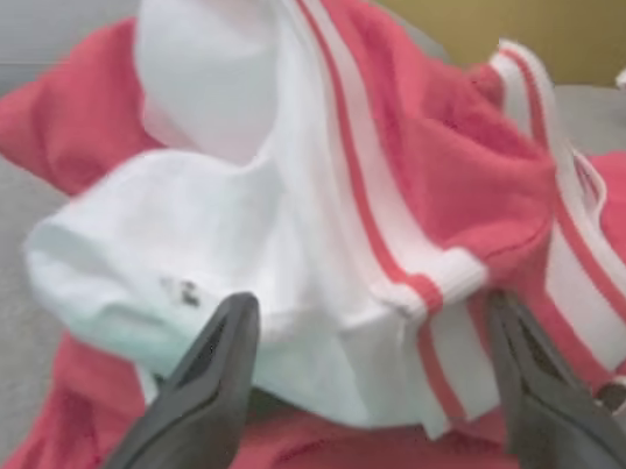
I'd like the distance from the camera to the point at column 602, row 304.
About 120 mm.

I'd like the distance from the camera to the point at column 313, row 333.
About 102 mm.

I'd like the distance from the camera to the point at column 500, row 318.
About 93 mm.

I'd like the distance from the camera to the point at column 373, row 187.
About 110 mm.

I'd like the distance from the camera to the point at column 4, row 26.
About 487 mm.

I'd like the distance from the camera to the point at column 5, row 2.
About 517 mm.

